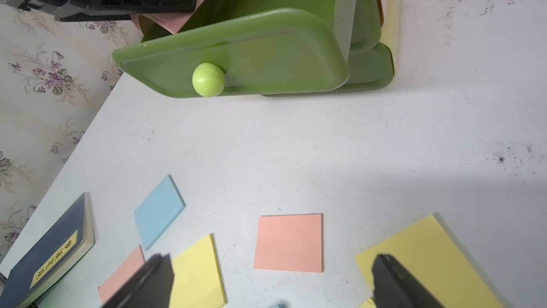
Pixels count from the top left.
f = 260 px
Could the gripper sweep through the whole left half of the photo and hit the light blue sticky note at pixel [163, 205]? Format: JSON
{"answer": "yes"}

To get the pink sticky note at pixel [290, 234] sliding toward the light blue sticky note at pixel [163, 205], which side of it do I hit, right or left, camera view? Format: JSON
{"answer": "right"}

